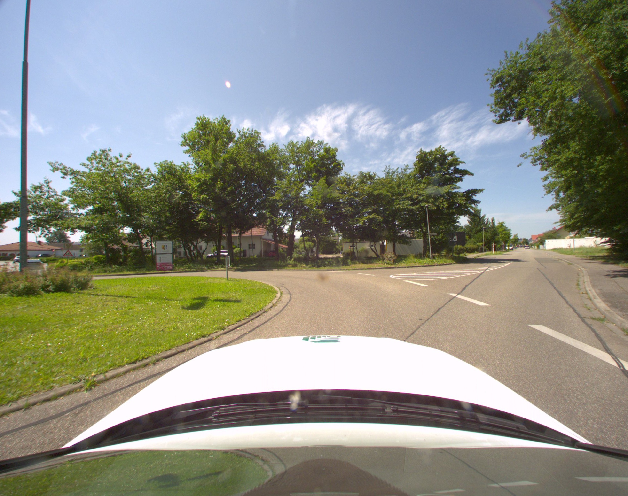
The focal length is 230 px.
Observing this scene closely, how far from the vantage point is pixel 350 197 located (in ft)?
68.3

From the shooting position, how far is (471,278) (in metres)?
10.7

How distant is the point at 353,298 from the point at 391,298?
110 cm

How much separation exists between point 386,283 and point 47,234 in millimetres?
35727

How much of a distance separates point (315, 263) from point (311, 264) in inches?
17.7

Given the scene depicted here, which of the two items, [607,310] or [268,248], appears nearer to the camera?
[607,310]

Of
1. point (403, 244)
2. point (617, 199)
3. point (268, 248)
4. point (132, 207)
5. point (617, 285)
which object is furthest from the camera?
point (268, 248)

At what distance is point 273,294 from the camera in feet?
24.1

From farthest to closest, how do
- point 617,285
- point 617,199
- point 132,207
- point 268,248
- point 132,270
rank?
1. point 268,248
2. point 132,207
3. point 132,270
4. point 617,199
5. point 617,285

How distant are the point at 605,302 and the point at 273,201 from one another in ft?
71.1

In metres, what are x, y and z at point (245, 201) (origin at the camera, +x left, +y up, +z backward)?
(9.16, 5.65, -29.59)

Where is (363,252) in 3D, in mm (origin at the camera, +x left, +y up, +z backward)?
(-6711, -901, -35375)

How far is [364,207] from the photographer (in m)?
22.9

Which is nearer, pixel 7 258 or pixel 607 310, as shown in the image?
pixel 607 310

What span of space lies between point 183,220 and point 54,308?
67.1 feet

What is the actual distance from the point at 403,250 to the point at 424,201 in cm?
1624

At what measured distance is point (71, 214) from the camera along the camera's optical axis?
76.7ft

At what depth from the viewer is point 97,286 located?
775cm

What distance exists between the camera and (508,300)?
20.9 ft

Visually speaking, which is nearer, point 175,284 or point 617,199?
point 175,284

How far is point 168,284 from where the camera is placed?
8.90 m

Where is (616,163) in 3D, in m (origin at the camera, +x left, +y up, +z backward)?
(-17.34, 4.75, -13.67)

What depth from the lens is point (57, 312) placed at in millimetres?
5042
